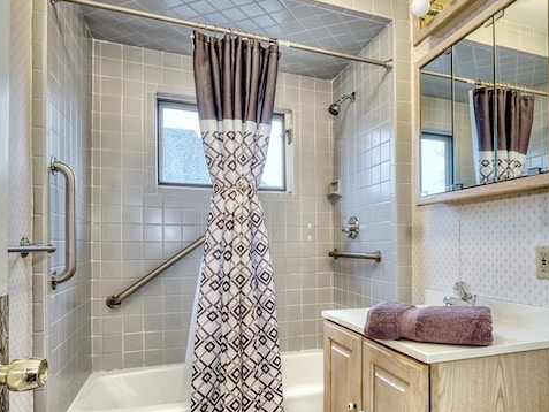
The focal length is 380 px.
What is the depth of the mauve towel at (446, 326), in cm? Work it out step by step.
Edge pixels: (399, 326), (493, 326)
Physical size ~ 27.3 cm
Size in pixels = 493 - 399 = 94 px
Depth = focal length * physical size / size in pixels = 380 * 27.3 / 94 = 110.4 cm
